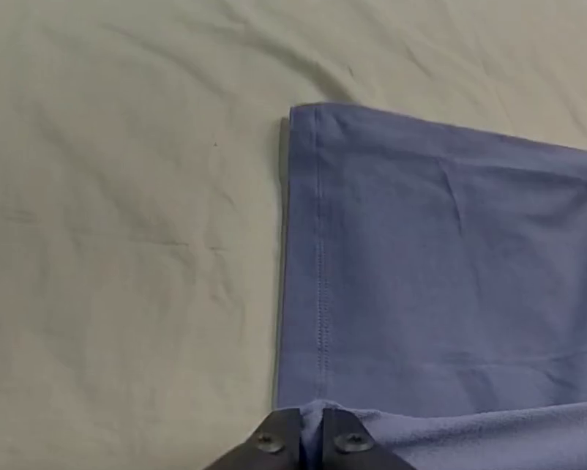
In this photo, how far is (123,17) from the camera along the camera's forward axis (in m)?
0.35

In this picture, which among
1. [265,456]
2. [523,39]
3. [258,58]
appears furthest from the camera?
[523,39]

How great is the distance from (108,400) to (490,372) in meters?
0.17

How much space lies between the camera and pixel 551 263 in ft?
0.65

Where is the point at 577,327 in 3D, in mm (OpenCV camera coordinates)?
(143, 47, 175)

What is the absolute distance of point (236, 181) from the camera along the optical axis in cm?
23.1

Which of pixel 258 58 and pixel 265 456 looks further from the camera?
pixel 258 58

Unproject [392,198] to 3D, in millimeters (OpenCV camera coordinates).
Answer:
(54, -20, 223)

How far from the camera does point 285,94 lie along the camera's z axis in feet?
0.91

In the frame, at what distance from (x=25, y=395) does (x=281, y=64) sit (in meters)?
0.27

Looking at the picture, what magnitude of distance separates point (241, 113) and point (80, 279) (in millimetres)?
146

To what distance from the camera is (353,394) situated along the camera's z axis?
6.43 inches

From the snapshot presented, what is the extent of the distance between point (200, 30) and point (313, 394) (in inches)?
12.32

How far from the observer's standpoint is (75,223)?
0.701 feet

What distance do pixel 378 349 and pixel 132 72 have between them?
10.66 inches

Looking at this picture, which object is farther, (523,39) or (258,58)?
(523,39)

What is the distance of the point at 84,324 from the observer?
180 mm

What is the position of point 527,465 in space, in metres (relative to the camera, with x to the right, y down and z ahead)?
(0.091, 0.091, 0.130)

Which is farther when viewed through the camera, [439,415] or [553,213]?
[553,213]

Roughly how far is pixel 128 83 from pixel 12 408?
23.7 centimetres

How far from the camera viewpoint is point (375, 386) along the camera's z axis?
163mm

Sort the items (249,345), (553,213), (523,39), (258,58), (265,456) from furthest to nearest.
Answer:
(523,39) > (258,58) > (553,213) > (249,345) > (265,456)

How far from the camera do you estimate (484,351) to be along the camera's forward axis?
17.1 cm
